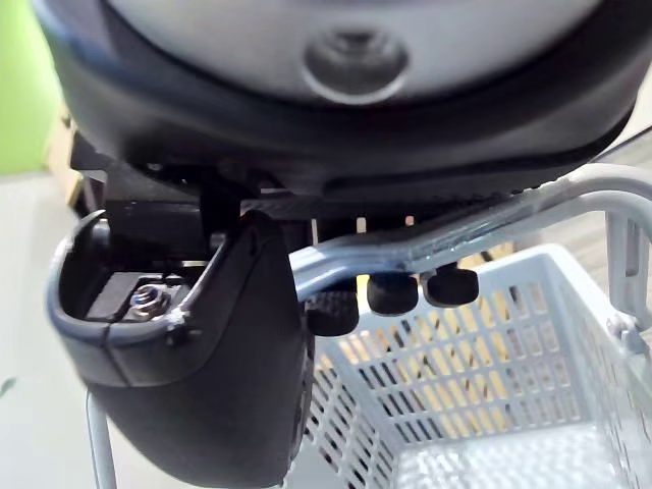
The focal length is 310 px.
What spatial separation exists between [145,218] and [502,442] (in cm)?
39.2

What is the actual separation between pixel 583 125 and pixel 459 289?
0.08 meters

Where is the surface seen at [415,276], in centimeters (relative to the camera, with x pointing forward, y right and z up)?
(13.1, 3.5, -1.2)

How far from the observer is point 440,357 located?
0.31m

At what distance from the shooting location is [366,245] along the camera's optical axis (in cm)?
10.0

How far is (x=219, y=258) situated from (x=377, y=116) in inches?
1.55

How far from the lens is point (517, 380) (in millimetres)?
301

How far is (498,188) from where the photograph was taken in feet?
0.22

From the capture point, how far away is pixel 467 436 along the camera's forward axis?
0.33m

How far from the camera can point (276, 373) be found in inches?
3.13

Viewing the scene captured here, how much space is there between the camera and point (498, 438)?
1.056 ft

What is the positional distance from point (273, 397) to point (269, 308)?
2.4 cm

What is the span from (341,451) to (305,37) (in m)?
0.35

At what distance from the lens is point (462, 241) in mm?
93

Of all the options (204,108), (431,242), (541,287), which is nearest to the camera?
(204,108)

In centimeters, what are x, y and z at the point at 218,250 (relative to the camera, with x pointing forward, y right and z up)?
(6.2, -2.3, 0.0)

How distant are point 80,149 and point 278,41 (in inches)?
2.11

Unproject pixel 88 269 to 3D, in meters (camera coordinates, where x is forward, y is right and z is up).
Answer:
(0.063, -0.050, -0.004)

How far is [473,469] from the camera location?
1.022 feet

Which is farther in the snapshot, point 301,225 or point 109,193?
point 301,225

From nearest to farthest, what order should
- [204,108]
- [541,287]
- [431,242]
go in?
[204,108] < [431,242] < [541,287]

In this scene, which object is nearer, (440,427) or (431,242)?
(431,242)

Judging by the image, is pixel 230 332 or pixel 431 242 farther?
pixel 431 242
